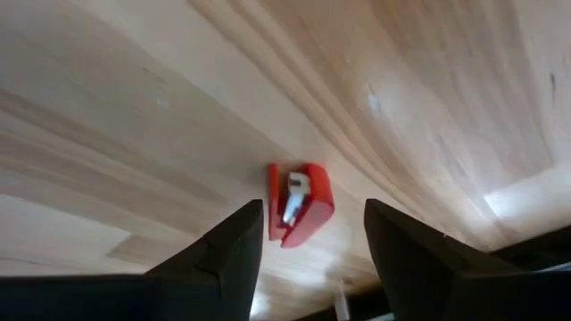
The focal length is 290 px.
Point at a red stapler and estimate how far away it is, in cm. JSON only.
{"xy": [302, 206], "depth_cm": 10.9}
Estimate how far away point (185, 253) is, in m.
0.066
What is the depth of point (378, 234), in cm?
9.2
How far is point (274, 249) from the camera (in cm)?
17.4
